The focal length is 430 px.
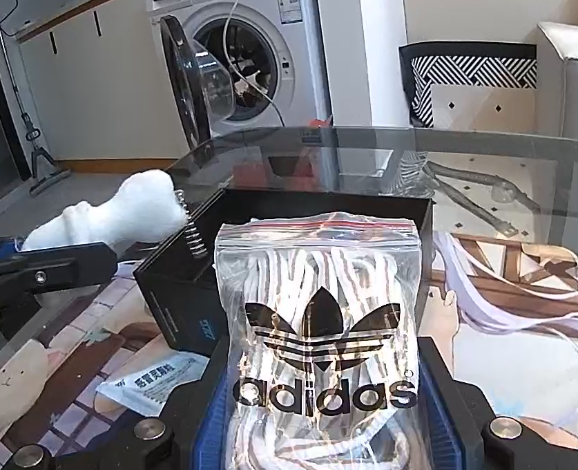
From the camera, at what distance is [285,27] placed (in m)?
1.124

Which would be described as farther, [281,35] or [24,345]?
[281,35]

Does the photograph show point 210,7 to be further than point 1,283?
Yes

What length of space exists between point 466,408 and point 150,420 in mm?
68

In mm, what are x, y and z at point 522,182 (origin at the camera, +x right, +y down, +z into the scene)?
(283, -66, 459)

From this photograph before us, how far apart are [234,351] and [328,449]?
0.125 feet

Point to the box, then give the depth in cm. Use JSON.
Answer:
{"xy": [181, 298], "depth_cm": 25.9}

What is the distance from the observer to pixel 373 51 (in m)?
1.168

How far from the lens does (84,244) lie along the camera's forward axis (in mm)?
180

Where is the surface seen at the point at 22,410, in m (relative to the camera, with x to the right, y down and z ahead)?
(-0.217, 0.137, 0.270)

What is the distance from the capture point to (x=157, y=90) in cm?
161.1

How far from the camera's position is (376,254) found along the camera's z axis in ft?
0.463

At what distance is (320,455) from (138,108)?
6.096 ft

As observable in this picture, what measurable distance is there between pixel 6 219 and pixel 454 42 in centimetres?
224.5

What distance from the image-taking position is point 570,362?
0.220 metres

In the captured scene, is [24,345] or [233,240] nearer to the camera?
[233,240]

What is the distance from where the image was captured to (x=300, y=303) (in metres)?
0.124

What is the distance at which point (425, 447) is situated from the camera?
8.5cm
